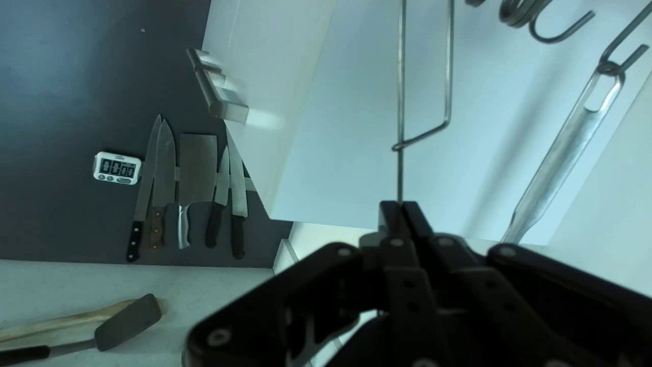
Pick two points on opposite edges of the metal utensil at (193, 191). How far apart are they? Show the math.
True span ~ 7.5 cm
Edges: (179, 191), (213, 192)
Span in pixels = sqrt((213 - 179)**2 + (192 - 191)**2) = 34 px
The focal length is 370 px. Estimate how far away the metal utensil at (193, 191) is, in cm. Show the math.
Distance from the camera = focal length * true span / span in pixels = 370 * 7.5 / 34 = 81.6 cm
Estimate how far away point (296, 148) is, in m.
0.246
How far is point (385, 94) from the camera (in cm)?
25.1
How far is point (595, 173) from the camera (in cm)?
38.5
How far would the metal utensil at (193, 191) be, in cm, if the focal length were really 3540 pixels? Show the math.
Distance from the camera = focal length * true span / span in pixels = 3540 * 7.5 / 34 = 780.9 cm
